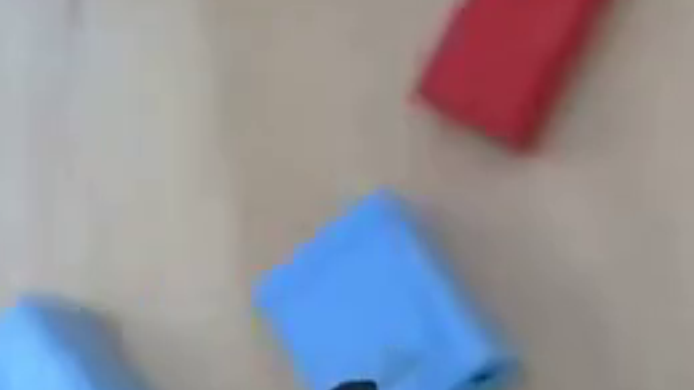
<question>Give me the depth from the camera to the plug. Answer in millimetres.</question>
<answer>not visible</answer>
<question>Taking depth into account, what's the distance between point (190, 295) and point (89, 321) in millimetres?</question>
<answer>32</answer>
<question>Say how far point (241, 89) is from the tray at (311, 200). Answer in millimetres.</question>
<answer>not found</answer>
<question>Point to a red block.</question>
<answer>(521, 22)</answer>
